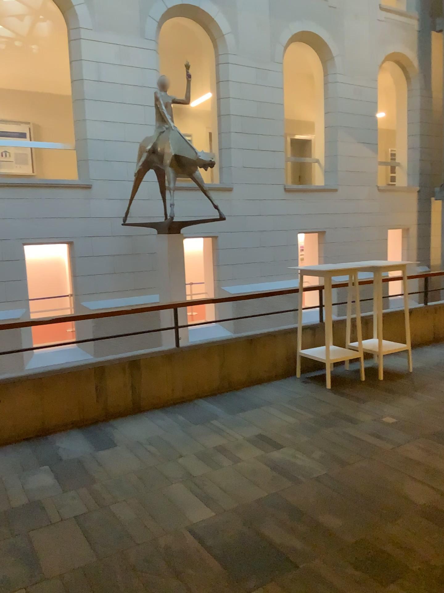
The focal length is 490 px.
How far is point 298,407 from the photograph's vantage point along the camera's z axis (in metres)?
4.35

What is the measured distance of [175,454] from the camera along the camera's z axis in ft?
11.4

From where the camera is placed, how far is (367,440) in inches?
141

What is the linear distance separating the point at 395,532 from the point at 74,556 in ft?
5.29

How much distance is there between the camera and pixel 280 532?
2.53 meters

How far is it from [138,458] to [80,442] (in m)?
0.59

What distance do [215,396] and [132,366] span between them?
36.1 inches

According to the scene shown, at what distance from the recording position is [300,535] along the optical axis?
2508 mm

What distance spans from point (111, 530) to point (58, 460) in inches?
39.4

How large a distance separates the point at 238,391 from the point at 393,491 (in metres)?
2.25

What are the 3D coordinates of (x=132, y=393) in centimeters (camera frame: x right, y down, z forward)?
(-80, 93, 441)

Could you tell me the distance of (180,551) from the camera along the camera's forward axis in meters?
2.41

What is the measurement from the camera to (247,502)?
111 inches

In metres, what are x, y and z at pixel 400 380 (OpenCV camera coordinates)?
(1.82, 0.91, 5.00)

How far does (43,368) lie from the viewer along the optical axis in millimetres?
4117

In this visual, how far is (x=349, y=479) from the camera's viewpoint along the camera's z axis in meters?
3.04

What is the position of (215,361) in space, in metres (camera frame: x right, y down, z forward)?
(-0.06, 0.71, 4.88)
